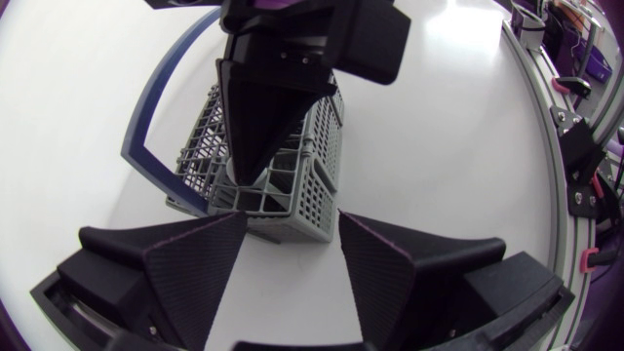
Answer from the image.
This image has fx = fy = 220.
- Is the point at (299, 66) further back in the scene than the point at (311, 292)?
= No
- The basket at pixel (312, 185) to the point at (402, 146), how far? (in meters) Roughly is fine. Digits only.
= 0.14
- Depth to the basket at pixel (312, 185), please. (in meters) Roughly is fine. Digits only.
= 0.19
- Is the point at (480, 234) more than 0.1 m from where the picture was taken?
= Yes
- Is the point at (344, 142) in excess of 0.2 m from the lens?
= Yes
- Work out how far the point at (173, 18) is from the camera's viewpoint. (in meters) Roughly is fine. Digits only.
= 0.52
